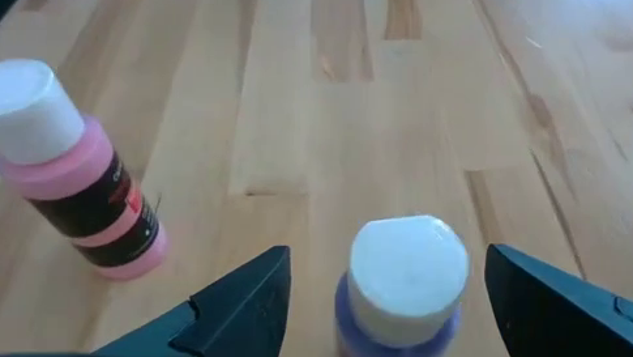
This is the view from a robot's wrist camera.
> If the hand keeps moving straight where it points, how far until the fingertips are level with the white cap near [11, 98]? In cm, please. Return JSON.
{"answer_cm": 3.1}
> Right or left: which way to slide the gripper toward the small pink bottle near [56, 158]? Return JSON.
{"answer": "left"}
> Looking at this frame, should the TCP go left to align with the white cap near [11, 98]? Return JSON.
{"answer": true}
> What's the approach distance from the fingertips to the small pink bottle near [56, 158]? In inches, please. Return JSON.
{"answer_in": 1.5}
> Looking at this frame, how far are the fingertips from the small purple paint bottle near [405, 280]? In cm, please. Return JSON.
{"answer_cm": 1.6}
